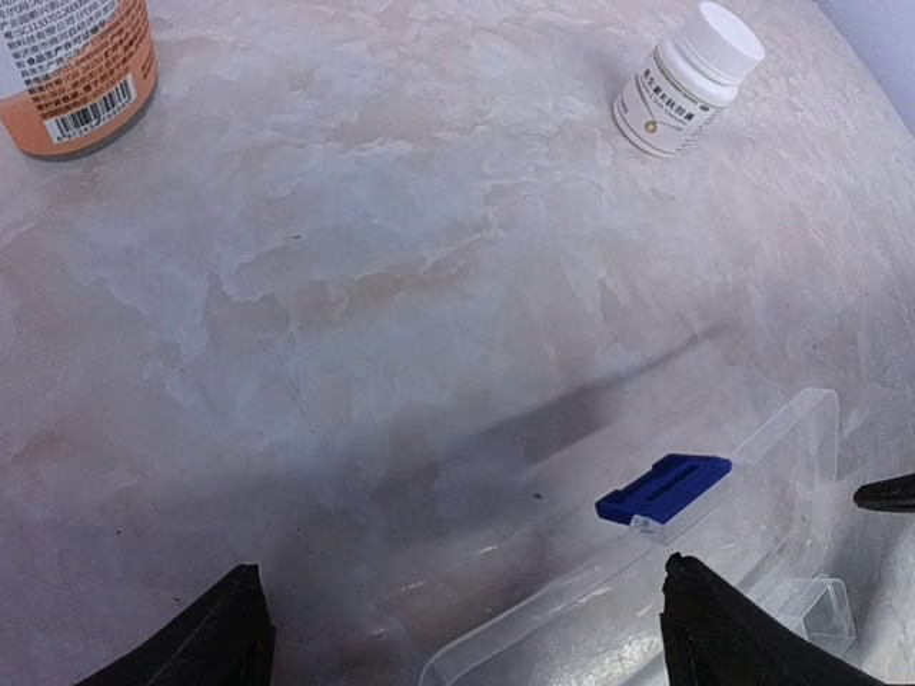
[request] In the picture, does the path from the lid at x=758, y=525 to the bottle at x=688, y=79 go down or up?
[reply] up
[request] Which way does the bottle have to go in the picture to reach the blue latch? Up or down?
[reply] down
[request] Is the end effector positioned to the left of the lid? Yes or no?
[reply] Yes
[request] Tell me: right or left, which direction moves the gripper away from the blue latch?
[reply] left
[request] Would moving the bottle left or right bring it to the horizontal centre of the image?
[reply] left
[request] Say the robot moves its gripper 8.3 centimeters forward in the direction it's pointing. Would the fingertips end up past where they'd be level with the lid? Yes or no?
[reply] Yes
